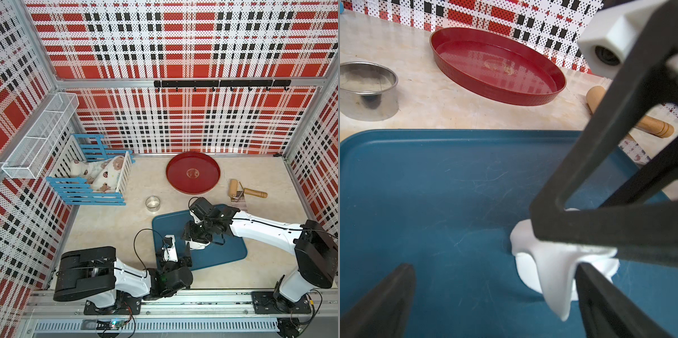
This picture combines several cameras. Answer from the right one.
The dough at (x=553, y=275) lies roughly 0.04 metres from the fingertips.
